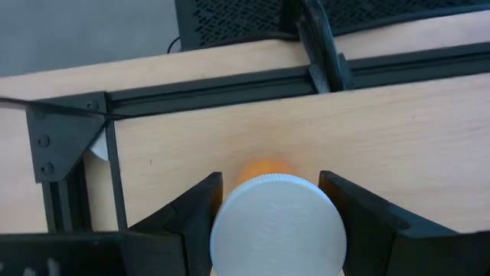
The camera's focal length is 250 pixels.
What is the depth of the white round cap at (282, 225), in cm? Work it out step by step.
Physical size ~ 4.1 cm
Opposite edges: (213, 225), (343, 225)
Size in pixels = 343 - 213 = 130 px
Distance = focal length * physical size / size in pixels = 250 * 4.1 / 130 = 7.9 cm
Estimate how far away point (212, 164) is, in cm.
14.9
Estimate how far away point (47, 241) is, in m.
0.036
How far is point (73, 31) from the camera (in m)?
1.149
